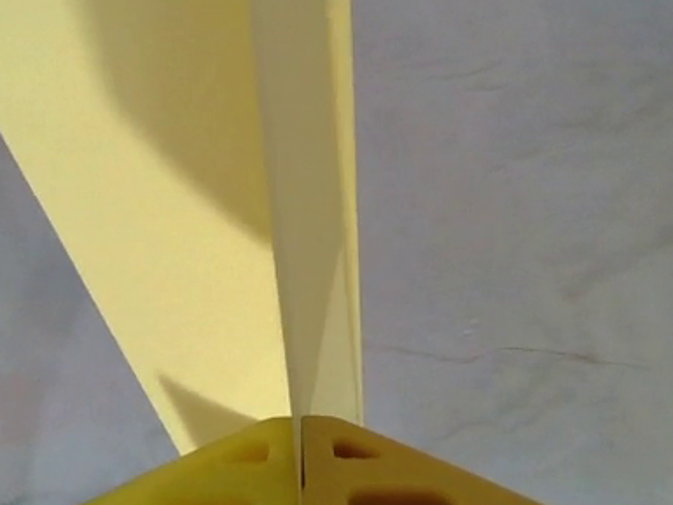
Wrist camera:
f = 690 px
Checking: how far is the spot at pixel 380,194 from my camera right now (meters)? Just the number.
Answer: 0.236
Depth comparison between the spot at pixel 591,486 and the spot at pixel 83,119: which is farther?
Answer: spot at pixel 591,486
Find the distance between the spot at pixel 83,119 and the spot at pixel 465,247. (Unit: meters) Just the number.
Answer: 0.133
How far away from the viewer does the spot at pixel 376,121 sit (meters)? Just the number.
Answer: 0.236
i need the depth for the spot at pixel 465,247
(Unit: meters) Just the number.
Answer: 0.213
